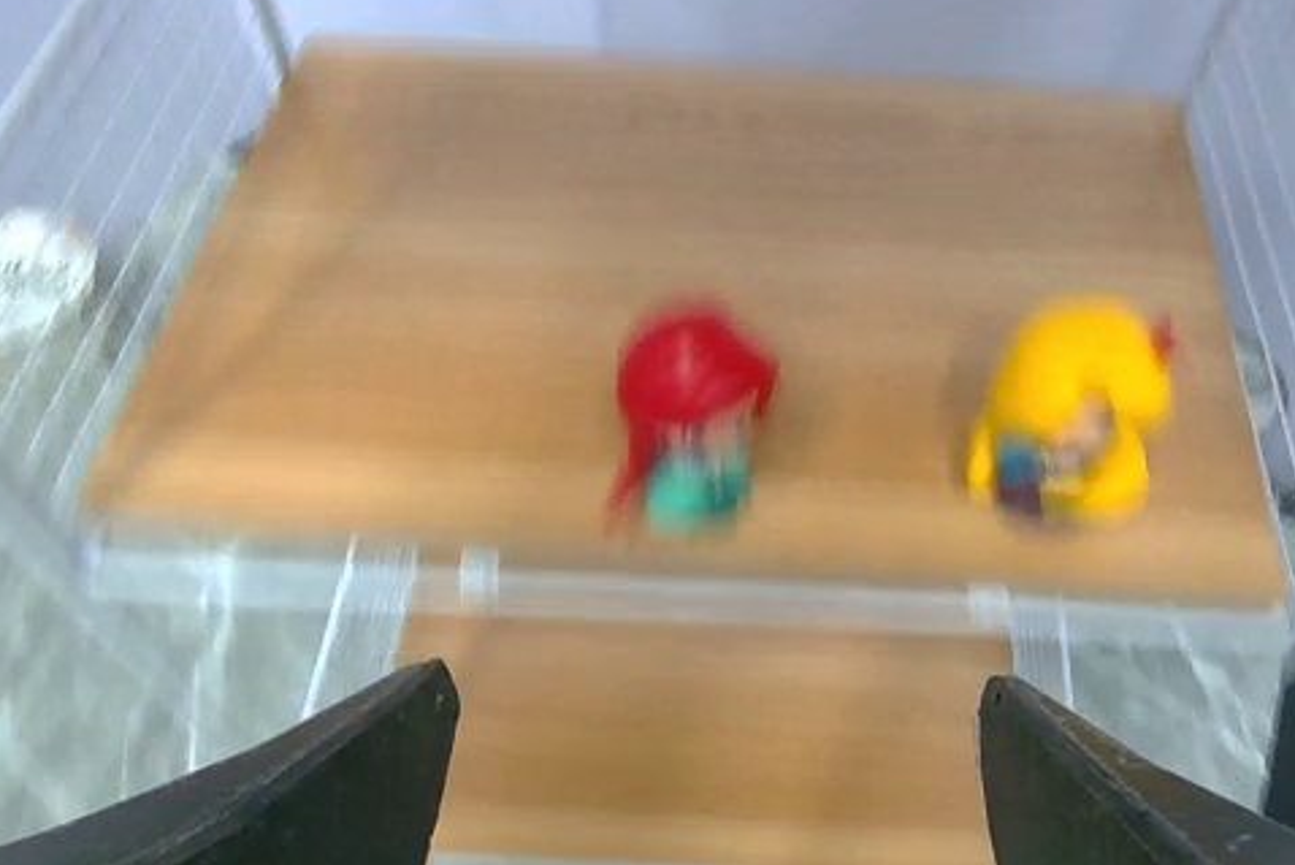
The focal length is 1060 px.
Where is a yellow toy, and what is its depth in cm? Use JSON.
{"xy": [1063, 418], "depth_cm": 21.7}
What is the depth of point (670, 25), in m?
0.531
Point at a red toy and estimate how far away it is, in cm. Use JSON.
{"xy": [692, 418], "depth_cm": 21.6}
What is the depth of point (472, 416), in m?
0.267
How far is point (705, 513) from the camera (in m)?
0.250
